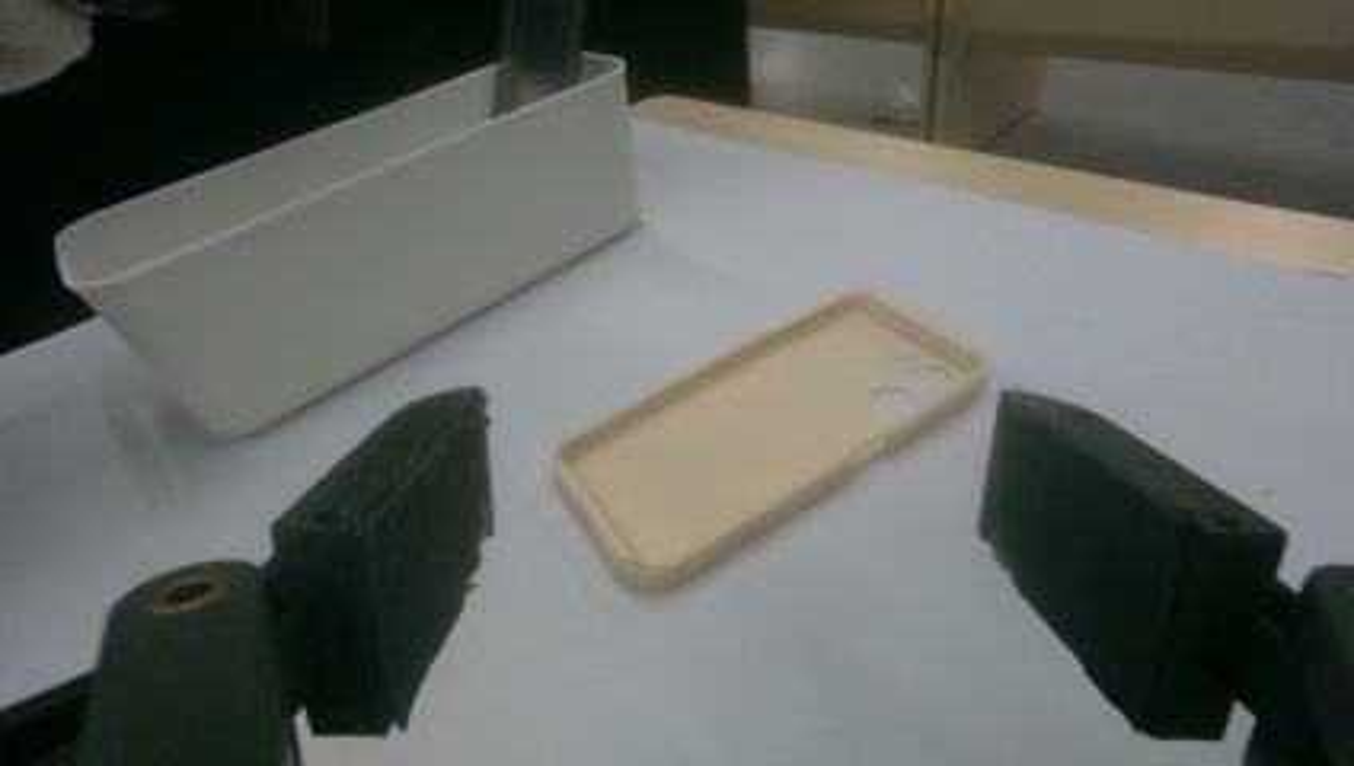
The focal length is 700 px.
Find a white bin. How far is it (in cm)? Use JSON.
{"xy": [352, 240], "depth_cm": 31.7}
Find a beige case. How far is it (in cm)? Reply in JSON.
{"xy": [768, 445], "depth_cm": 27.5}
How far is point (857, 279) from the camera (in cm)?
35.5
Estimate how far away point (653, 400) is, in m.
0.30
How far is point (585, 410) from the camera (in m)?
0.31
